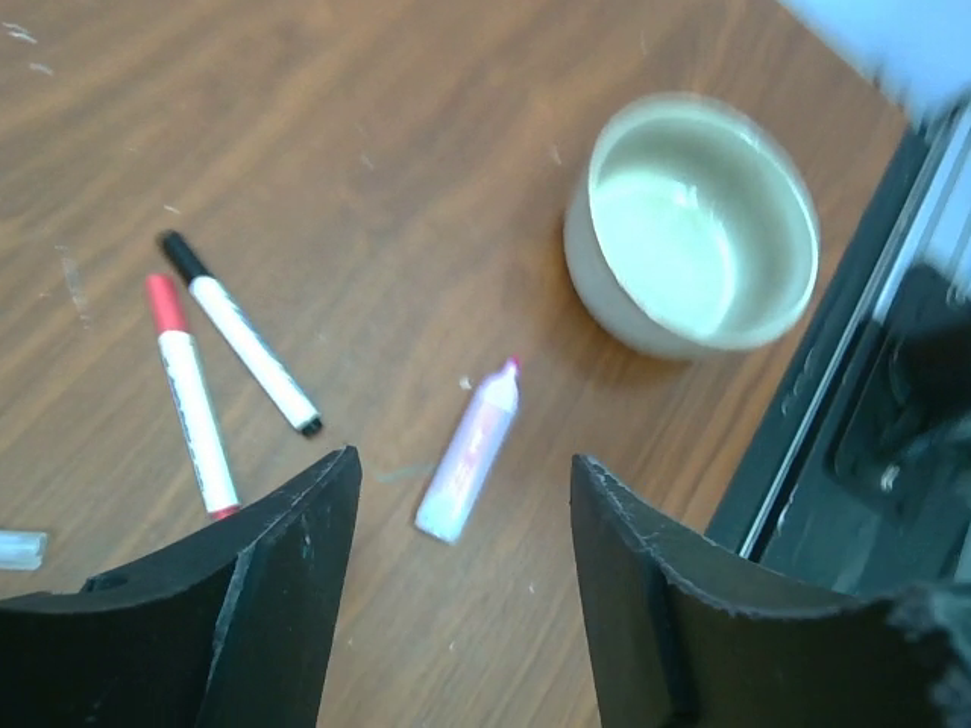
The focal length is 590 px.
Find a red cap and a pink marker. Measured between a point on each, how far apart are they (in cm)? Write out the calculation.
Red cap: at (163, 296), depth ≈ 27.9 cm
Pink marker: at (483, 428), depth ≈ 30.8 cm
Difference across the image ≈ 16.5 cm
Depth difference = 30.8 - 27.9 = 2.9 cm
Total distance = sqrt(difference across the image^2 + depth difference^2) = sqrt(16.5^2 + 2.9^2) = 16.8 cm
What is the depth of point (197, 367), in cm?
27.9
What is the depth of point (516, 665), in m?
0.292
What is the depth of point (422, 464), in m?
0.303
